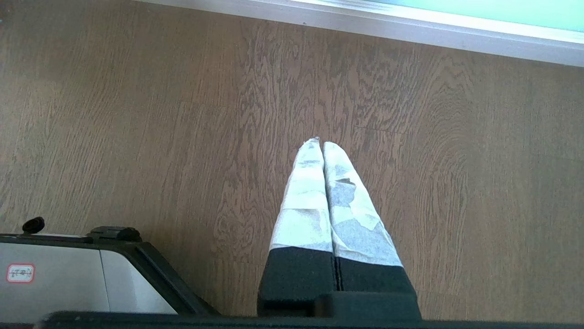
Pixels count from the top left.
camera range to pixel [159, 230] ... 61 cm
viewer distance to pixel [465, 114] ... 65 cm
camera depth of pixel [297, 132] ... 64 cm
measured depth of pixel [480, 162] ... 64 cm
